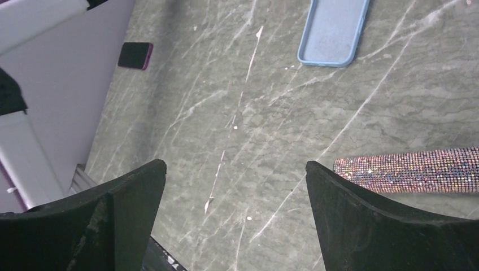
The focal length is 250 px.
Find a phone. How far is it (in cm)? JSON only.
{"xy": [135, 53], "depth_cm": 64.3}
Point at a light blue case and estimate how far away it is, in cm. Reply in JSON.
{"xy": [333, 28], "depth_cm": 32.9}
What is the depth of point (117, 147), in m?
0.624
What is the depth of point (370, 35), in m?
0.301
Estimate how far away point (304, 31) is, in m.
0.348
